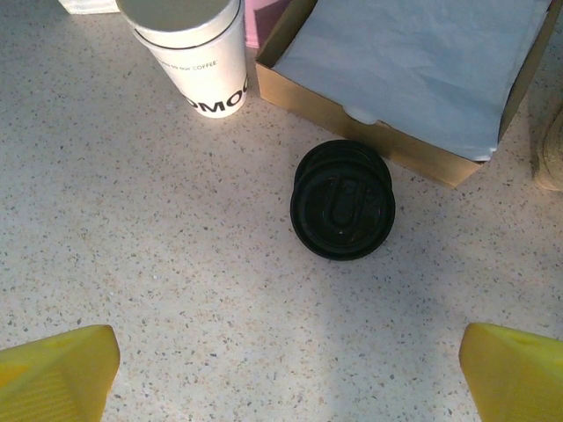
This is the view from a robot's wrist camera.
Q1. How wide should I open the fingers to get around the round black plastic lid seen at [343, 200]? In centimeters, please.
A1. 8.6 centimeters

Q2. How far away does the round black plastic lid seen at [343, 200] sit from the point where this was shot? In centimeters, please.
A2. 29.0 centimeters

